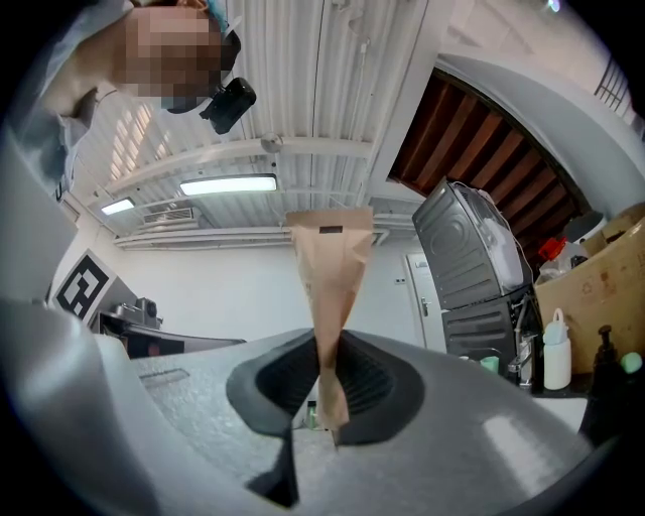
Q1. please estimate depth for pixel 289,276
A1. approximately 2.41 metres

Q2. Out of pixel 328,223 and pixel 298,319, which one is the farther away?
A2. pixel 298,319

Q3. Can you tell me which is farther away, pixel 298,197 or pixel 323,118?
A3. pixel 298,197

